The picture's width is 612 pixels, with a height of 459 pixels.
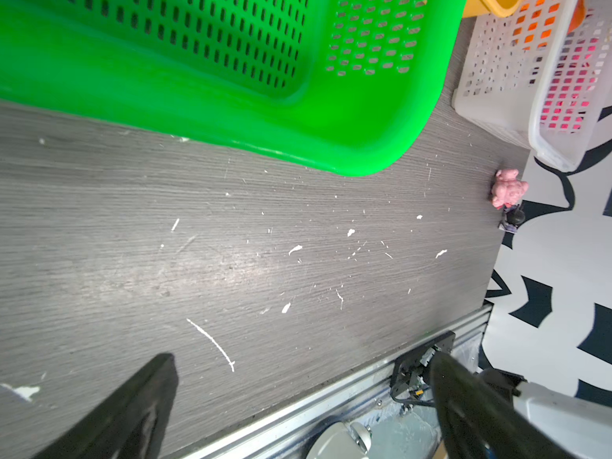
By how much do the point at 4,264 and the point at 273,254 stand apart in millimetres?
172

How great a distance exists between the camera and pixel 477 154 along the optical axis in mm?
435

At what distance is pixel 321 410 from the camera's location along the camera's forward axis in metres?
0.362

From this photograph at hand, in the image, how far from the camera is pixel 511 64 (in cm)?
28.0

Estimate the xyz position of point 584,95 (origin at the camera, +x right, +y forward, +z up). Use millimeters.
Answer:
(419, 406, 190)

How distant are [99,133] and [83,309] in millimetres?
105

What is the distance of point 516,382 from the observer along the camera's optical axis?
0.422 metres

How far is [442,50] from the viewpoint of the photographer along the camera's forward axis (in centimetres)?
15.6

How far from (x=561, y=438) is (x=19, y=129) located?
24.43 inches

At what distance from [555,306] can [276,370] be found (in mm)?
668

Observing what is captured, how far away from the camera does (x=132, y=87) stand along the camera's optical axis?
0.075 meters

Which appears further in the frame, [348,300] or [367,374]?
[367,374]

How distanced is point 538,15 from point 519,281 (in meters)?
0.583

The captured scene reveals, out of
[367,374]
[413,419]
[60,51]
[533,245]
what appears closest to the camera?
[60,51]

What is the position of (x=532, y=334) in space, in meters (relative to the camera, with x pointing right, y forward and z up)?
(0.529, 0.646, -0.229)

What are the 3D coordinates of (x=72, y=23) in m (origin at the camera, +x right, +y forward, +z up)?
(-0.116, 0.123, 0.096)

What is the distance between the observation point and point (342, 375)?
0.373m

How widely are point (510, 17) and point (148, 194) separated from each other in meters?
0.391

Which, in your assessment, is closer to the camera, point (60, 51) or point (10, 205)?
point (60, 51)

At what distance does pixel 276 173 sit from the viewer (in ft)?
0.731

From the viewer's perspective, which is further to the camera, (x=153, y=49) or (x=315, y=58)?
(x=315, y=58)

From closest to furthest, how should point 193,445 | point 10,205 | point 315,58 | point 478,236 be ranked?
point 10,205 → point 315,58 → point 193,445 → point 478,236

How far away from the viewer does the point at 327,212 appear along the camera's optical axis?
27.1 centimetres
